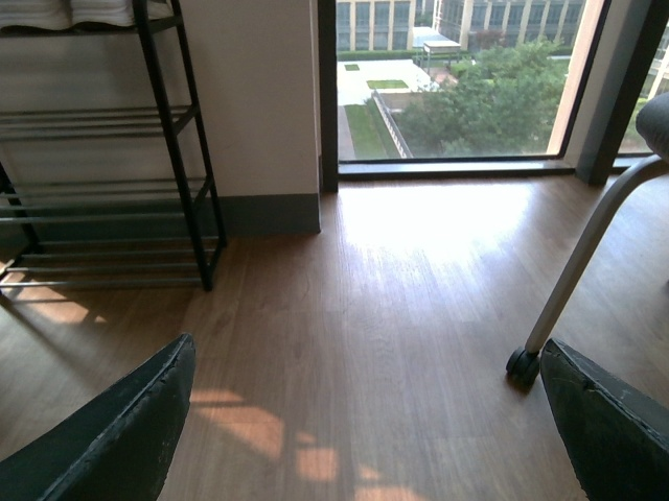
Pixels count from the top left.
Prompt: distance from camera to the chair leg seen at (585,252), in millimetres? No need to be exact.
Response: 598mm.

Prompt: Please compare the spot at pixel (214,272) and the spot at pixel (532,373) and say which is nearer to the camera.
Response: The spot at pixel (532,373).

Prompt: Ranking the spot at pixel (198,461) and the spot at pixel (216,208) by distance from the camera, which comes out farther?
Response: The spot at pixel (216,208).

